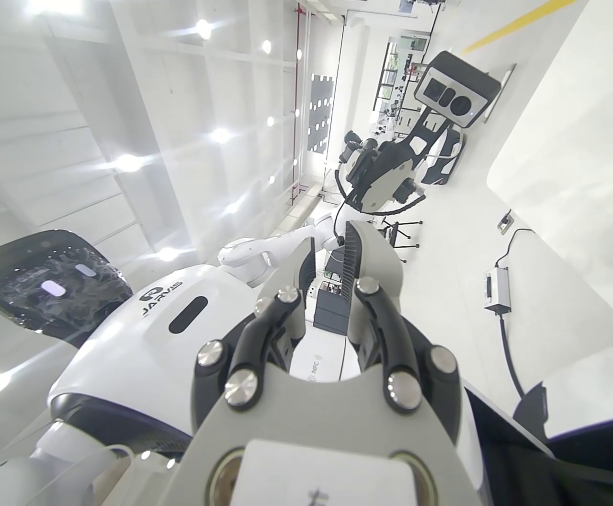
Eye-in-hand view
Operator: Report the depth value at the spot at (x=83, y=69). A rough figure will do.
Robot: 3.1 m
Operator: closer to camera: the spot at (x=125, y=96) or the spot at (x=166, y=191)?
Robot: the spot at (x=125, y=96)
Operator: Distance to the spot at (x=265, y=49) exceeds distance to the spot at (x=471, y=426) by how much? A rough figure will do.
Robot: 5.2 m
Operator: Compute the depth of the spot at (x=125, y=264) in camera coordinates. A rough figure will do.
Robot: 4.1 m
